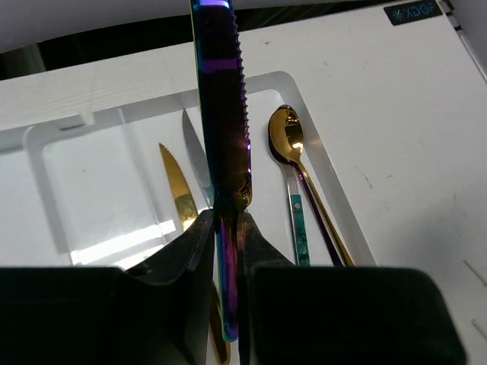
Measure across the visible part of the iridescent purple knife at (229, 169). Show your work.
True size ≈ 1.8 cm
Opposite edges: (209, 171), (251, 167)
Size in the image = √((251 - 209)² + (171 - 167)²) = 42 px
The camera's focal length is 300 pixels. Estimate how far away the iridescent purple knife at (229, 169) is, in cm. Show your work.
Distance = focal length × true size / size in the image = 300 × 1.8 / 42 = 12.9 cm
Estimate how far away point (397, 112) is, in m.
0.392
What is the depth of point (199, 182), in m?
0.302
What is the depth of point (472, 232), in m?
0.372
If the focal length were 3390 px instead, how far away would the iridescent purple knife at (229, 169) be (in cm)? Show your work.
Distance = focal length × true size / size in the image = 3390 × 1.8 / 42 = 145.3 cm
